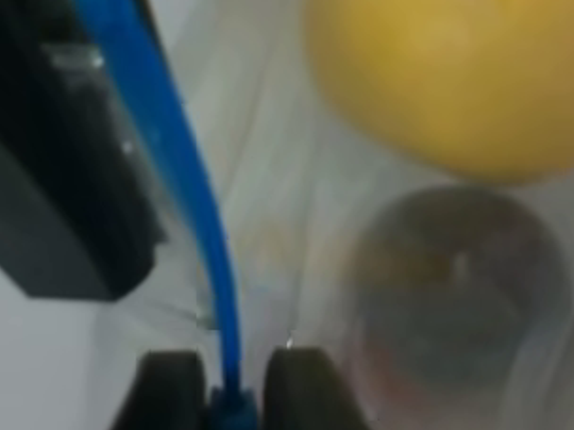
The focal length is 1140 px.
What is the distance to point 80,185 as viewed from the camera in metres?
0.11

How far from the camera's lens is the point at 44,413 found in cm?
51.4

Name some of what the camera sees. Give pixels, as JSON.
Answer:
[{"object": "blue zipper strip", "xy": [233, 423]}]

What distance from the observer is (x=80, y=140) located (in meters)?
0.11

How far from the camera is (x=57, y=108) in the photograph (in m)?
0.11

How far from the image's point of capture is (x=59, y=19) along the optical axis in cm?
10.7

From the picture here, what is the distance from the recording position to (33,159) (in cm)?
10.9

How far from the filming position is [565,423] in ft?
0.97

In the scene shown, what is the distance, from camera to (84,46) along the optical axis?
0.11 meters
